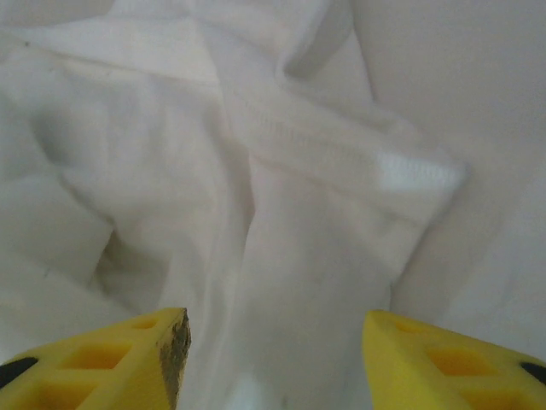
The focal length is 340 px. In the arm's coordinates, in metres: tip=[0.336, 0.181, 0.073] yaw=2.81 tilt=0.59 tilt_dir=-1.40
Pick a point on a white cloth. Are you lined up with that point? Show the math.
White cloth: pixel (215, 131)
Going straight down, the gripper lands at: (314, 286)
Gap right in the picture ≈ -0.049 m
Gap up in the picture ≈ 0.072 m
Picture right, in the arm's axes = (cos(yaw), sin(yaw)) = (cos(2.81), sin(2.81)) = (-0.946, 0.326)
Picture up, in the arm's axes = (-sin(yaw), cos(yaw)) = (-0.326, -0.946)
Move = gap right · picture right + gap up · picture up = -0.049 · (-0.946, 0.326) + 0.072 · (-0.326, -0.946) = (0.023, -0.084) m
Goal = tip + move = (0.336, 0.181) + (0.023, -0.084) = (0.359, 0.097) m
Length of the move = √(0.023² + (-0.084)²) = 0.087 m
Lined up (within 0.02 m)? 0.087 ≥ 0.02, so no
